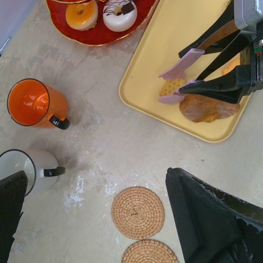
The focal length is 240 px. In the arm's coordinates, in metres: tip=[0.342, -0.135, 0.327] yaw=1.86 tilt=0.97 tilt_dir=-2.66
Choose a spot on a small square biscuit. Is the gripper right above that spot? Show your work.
Small square biscuit: pixel (171, 87)
Going straight down, the gripper lands at: (152, 164)
Gap right in the image ≈ 0.039 m
Gap up in the image ≈ 0.141 m
Image right, in the arm's axes = (cos(yaw), sin(yaw)) = (cos(1.86), sin(1.86)) = (-0.285, 0.958)
Image up, in the arm's axes = (-sin(yaw), cos(yaw)) = (-0.958, -0.285)
Move = gap right × image right + gap up × image up = 0.039 × (-0.285, 0.958) + 0.141 × (-0.958, -0.285) = (-0.146, -0.003) m
Target = tip + move = (0.342, -0.135) + (-0.146, -0.003) = (0.196, -0.138) m
Distance to move = √((-0.146)² + (-0.003)²) = 0.146 m
Lined up (within 0.02 m)? 0.146 ≥ 0.02, so no
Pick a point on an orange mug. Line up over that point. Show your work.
Orange mug: pixel (35, 104)
Going straight down, the gripper lands at: (152, 164)
Gap right in the image ≈ -0.232 m
Gap up in the image ≈ 0.122 m
Image right, in the arm's axes = (cos(yaw), sin(yaw)) = (cos(1.86), sin(1.86)) = (-0.285, 0.958)
Image up, in the arm's axes = (-sin(yaw), cos(yaw)) = (-0.958, -0.285)
Move = gap right × image right + gap up × image up = -0.232 × (-0.285, 0.958) + 0.122 × (-0.958, -0.285) = (-0.051, -0.257) m
Target = tip + move = (0.342, -0.135) + (-0.051, -0.257) = (0.291, -0.392) m
Distance to move = √((-0.051)² + (-0.257)²) = 0.262 m
Lined up before the move (within 0.02 m)? 0.262 ≥ 0.02, so no
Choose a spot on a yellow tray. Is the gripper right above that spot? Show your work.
Yellow tray: pixel (161, 44)
Going straight down, the gripper lands at: (152, 164)
Gap right in the image ≈ 0.023 m
Gap up in the image ≈ 0.232 m
Image right, in the arm's axes = (cos(yaw), sin(yaw)) = (cos(1.86), sin(1.86)) = (-0.285, 0.958)
Image up, in the arm's axes = (-sin(yaw), cos(yaw)) = (-0.958, -0.285)
Move = gap right × image right + gap up × image up = 0.023 × (-0.285, 0.958) + 0.232 × (-0.958, -0.285) = (-0.229, -0.044) m
Target = tip + move = (0.342, -0.135) + (-0.229, -0.044) = (0.113, -0.179) m
Distance to move = √((-0.229)² + (-0.044)²) = 0.233 m
Lined up (within 0.02 m)? 0.233 ≥ 0.02, so no
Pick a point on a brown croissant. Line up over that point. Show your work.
Brown croissant: pixel (208, 108)
Going straight down, the gripper lands at: (152, 164)
Gap right in the image ≈ 0.101 m
Gap up in the image ≈ 0.097 m
Image right, in the arm's axes = (cos(yaw), sin(yaw)) = (cos(1.86), sin(1.86)) = (-0.285, 0.958)
Image up, in the arm's axes = (-sin(yaw), cos(yaw)) = (-0.958, -0.285)
Move = gap right × image right + gap up × image up = 0.101 × (-0.285, 0.958) + 0.097 × (-0.958, -0.285) = (-0.122, 0.069) m
Target = tip + move = (0.342, -0.135) + (-0.122, 0.069) = (0.220, -0.066) m
Distance to move = √((-0.122)² + 0.069²) = 0.140 m
Lined up before the move (within 0.02 m)? 0.140 ≥ 0.02, so no
